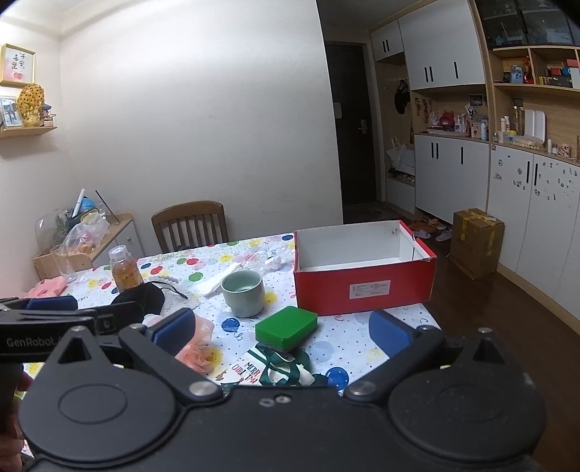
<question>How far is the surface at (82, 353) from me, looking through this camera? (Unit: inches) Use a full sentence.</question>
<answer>From the lens, the surface at (82, 353) is about 2.7in away.</answer>
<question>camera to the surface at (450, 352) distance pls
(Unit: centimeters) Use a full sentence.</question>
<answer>The surface at (450, 352) has a depth from the camera of 7.8cm.</answer>
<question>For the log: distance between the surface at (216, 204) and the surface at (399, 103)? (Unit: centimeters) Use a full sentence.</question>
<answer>The segment joining the surface at (216, 204) and the surface at (399, 103) has a length of 264.4cm.</answer>
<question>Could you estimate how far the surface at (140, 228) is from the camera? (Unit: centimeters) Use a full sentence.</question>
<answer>The estimated depth of the surface at (140, 228) from the camera is 145.0cm.</answer>
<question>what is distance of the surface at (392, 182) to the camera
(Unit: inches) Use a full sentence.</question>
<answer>The surface at (392, 182) sits 118.4in from the camera.</answer>
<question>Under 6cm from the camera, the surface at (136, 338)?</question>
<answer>No</answer>
